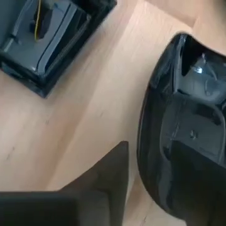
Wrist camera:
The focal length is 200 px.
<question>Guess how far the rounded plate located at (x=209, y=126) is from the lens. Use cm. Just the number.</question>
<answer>9.8</answer>
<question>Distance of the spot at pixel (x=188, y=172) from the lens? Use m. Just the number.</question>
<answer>0.080</answer>
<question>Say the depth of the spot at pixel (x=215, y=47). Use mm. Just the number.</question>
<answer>133</answer>
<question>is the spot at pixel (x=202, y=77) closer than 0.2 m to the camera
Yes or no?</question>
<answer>yes</answer>
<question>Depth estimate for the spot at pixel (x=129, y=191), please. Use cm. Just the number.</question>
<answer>11.4</answer>
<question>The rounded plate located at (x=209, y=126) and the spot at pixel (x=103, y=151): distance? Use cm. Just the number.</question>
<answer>5.8</answer>
